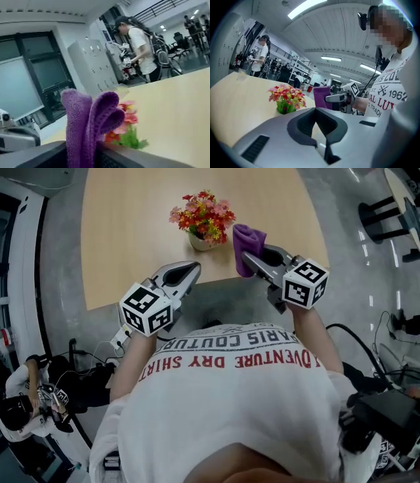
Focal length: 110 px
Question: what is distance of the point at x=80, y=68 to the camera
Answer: The point at x=80, y=68 sits about 2.56 m away.

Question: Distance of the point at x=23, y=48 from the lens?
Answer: Roughly 2.03 m.

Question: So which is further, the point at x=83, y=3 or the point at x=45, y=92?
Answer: I think the point at x=83, y=3.

